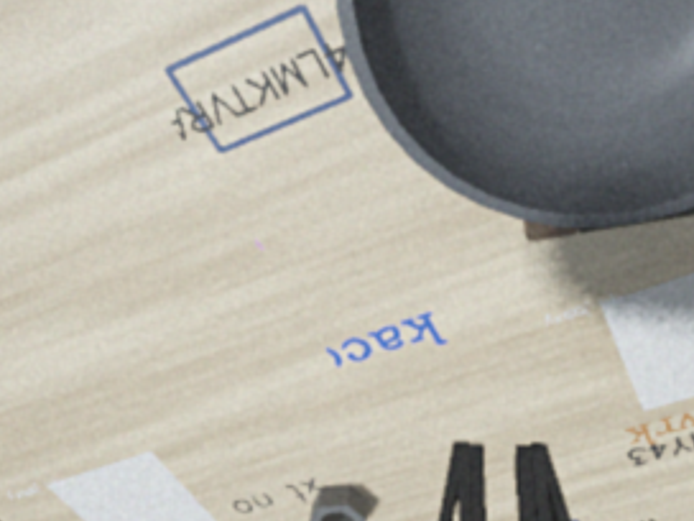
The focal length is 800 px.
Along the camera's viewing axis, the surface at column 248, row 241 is 20.2 centimeters out.
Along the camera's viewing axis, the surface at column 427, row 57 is 15.8 centimeters out.
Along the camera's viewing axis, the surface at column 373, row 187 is 18.9 centimeters out.
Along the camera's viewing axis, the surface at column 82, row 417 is 24.4 centimeters out.
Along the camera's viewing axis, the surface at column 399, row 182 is 18.8 centimeters out.
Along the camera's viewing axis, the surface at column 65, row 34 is 17.6 centimeters out.
